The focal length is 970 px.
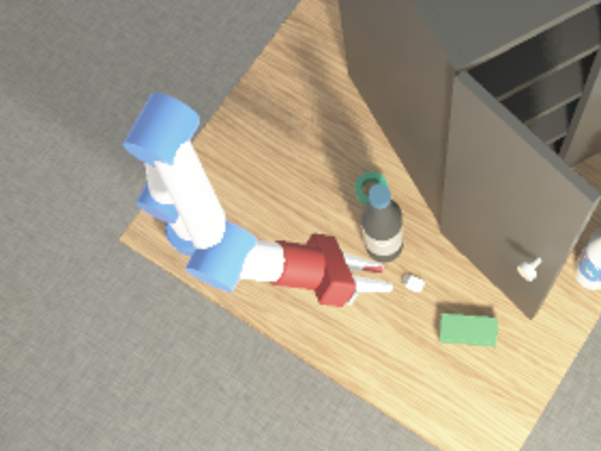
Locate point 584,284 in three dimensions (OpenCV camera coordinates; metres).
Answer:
(0.440, 0.091, 1.456)

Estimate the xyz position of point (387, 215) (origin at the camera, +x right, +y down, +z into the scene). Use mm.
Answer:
(123, -13, 1351)

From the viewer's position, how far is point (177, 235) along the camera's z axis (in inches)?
60.26

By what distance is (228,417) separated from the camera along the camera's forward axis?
209.3 centimetres

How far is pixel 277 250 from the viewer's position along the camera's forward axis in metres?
1.168

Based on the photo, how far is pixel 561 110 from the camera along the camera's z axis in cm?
140.8

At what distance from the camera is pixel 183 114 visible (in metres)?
1.101

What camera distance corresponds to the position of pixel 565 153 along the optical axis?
1.448 m

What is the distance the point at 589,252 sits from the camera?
1353 millimetres

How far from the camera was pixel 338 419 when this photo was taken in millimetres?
2065

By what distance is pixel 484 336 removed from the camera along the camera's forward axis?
143.1 centimetres

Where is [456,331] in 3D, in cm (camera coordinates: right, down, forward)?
(23.5, 16.1, 143.8)
